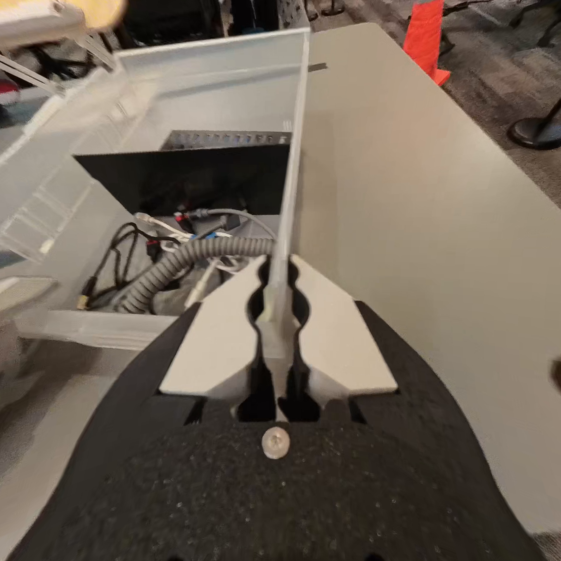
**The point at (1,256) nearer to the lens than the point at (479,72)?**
Yes

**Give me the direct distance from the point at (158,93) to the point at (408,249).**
~0.336 metres

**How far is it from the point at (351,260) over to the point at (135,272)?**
~0.203 metres

